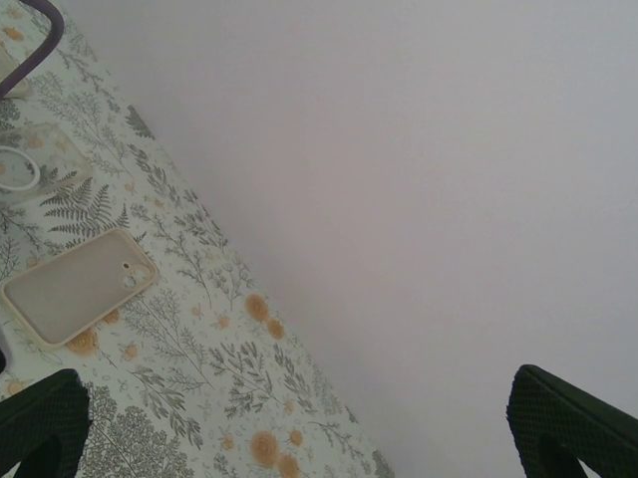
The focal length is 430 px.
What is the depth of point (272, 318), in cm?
60.5
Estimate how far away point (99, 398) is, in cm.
39.1
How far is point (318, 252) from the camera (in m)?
0.56
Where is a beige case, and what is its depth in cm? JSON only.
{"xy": [67, 291], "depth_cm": 41.7}
